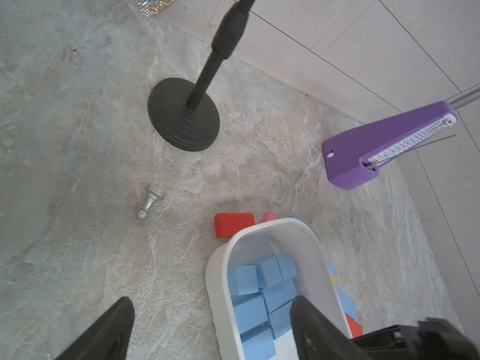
By how much should the gripper move forward to bring its tips level with the silver pawn at 150,202? Give it in centimeters. Roughly 13.5 centimeters
to reach the silver pawn at 150,202 do the jaws go right? No
